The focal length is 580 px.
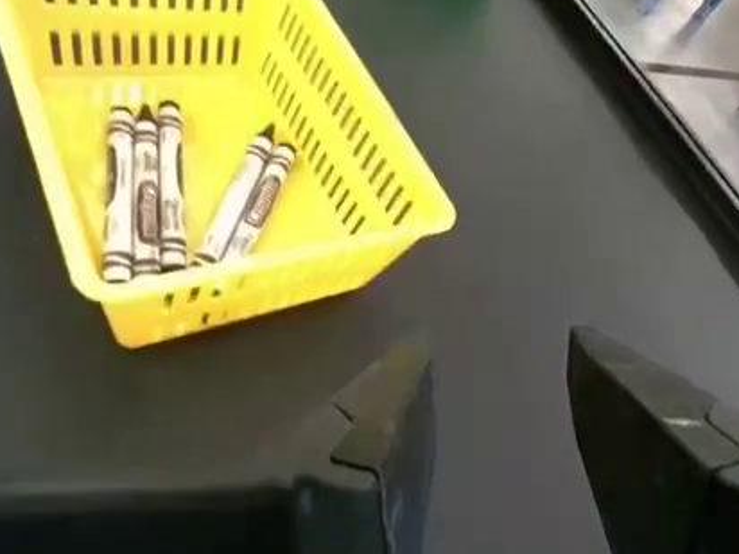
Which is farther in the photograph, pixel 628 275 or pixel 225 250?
pixel 628 275

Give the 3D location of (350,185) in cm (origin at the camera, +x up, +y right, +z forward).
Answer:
(3.7, -0.7, 23.6)

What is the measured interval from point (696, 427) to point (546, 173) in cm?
28.4

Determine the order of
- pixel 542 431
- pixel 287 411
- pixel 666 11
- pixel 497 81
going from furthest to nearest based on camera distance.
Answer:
pixel 666 11, pixel 497 81, pixel 542 431, pixel 287 411

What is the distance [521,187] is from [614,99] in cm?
16.0

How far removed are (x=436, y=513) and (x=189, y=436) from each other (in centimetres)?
8.4

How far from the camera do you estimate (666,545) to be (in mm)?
64

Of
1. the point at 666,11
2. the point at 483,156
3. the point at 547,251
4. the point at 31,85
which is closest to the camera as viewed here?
the point at 31,85

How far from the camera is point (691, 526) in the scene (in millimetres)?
58

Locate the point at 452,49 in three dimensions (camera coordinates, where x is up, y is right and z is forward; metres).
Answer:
(0.147, 0.054, 0.370)

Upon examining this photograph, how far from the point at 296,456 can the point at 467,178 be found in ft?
0.834

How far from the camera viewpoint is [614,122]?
388 millimetres

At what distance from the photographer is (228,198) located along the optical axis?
23.3 cm

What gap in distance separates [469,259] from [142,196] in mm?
138

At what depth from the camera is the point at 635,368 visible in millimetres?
80

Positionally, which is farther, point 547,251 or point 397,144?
point 547,251

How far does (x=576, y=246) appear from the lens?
300 mm

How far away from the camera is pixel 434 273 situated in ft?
0.843

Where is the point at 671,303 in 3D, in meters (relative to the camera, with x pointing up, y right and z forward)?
(-0.015, 0.164, 0.299)

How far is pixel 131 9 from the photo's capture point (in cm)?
23.8

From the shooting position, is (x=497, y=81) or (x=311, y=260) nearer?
(x=311, y=260)

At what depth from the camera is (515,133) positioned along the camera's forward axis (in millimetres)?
340

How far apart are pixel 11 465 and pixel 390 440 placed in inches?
5.71
